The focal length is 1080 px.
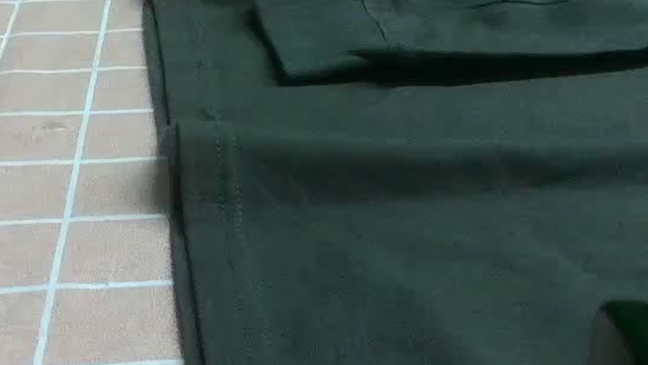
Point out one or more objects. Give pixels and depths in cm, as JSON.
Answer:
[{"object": "shirt", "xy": [582, 170], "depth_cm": 42.5}]

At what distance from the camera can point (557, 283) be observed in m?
0.375

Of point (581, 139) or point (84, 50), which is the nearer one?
point (581, 139)

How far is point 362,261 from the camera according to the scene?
1.260ft

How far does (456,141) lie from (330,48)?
9.4 centimetres

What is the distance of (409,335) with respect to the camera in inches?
13.93

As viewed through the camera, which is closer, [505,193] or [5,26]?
[505,193]

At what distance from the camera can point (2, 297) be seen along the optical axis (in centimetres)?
36.8

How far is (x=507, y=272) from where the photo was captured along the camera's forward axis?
0.379 meters

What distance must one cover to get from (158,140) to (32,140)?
0.053m

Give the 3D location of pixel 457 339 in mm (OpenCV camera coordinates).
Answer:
(42, 50, 352)

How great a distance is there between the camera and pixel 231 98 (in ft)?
1.554

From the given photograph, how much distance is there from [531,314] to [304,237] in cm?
8.5

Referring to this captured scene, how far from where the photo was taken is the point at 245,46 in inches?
20.21

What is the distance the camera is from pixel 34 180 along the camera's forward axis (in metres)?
0.424

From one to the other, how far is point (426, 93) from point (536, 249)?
111 millimetres

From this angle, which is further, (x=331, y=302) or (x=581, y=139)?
(x=581, y=139)

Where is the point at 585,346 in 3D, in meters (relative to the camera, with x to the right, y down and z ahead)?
(0.082, 0.051, 0.350)
